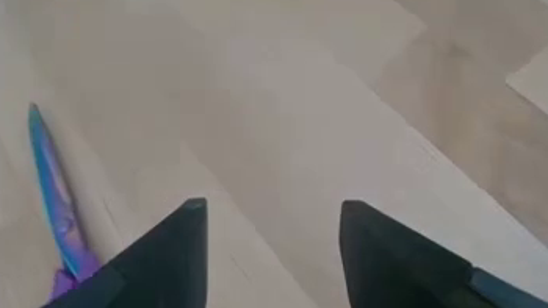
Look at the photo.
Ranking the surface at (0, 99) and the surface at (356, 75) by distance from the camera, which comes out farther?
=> The surface at (0, 99)
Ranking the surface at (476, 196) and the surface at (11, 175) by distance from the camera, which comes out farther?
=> The surface at (11, 175)
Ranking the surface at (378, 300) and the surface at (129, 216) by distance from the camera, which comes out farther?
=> The surface at (129, 216)
